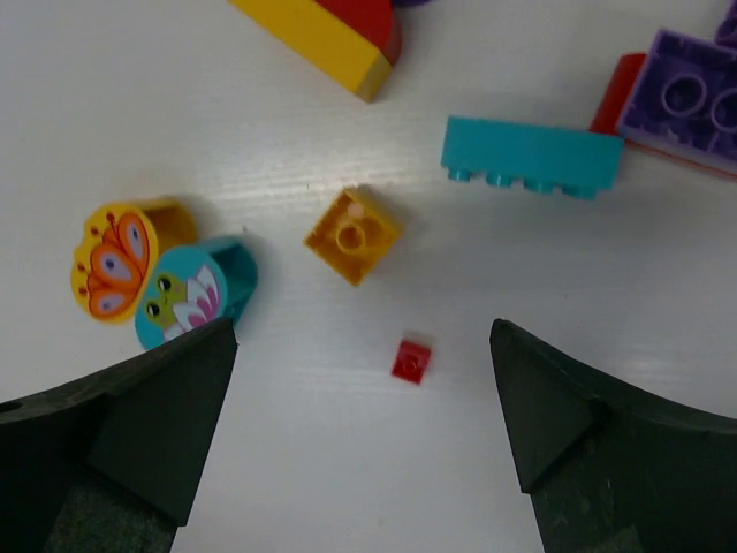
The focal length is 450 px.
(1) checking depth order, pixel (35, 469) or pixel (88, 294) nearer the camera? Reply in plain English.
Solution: Pixel (35, 469), I think.
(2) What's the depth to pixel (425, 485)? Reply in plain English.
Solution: 24.4 centimeters.
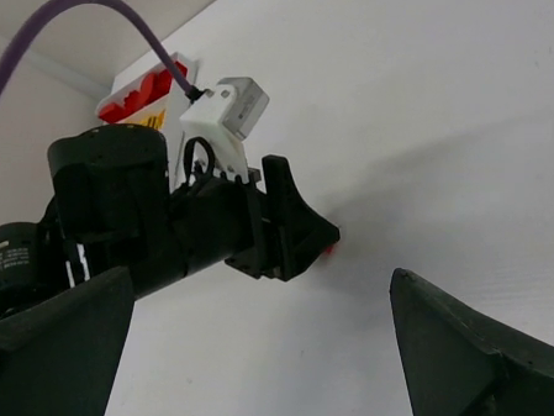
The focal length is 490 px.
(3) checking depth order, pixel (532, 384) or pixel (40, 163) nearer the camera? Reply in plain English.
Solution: Pixel (532, 384), I think.
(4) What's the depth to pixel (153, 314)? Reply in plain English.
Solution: 62.6 centimeters.
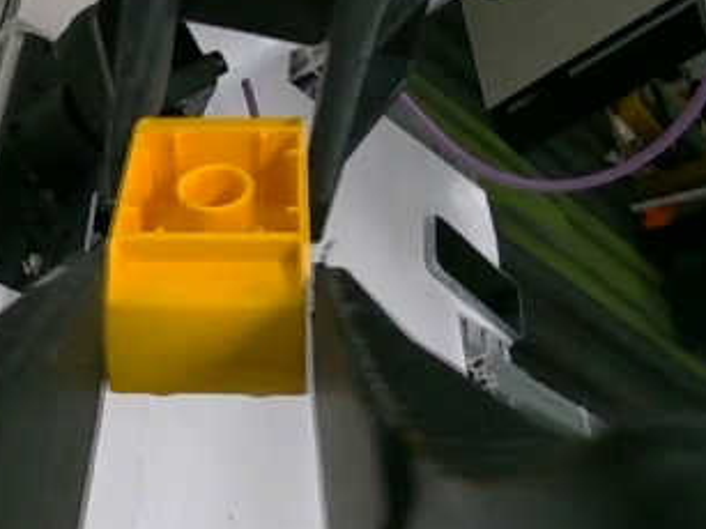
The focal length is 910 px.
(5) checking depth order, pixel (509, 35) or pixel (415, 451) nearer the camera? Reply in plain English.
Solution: Pixel (415, 451), I think.
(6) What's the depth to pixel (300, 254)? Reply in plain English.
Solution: 14.2 centimeters.
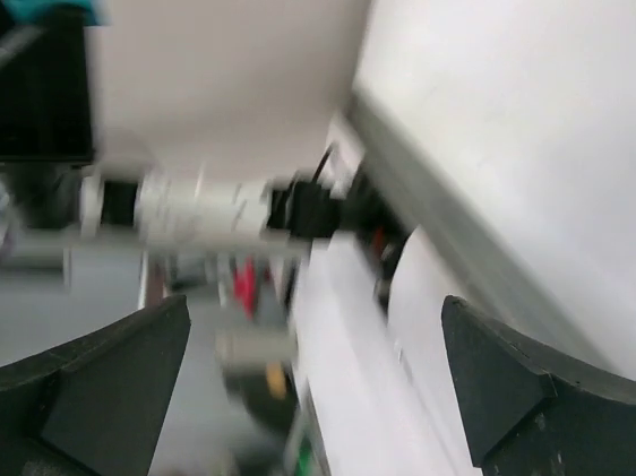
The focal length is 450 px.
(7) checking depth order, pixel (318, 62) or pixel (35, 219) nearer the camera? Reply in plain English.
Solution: Pixel (35, 219), I think.
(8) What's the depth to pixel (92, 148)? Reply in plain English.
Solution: 23.6 centimeters.
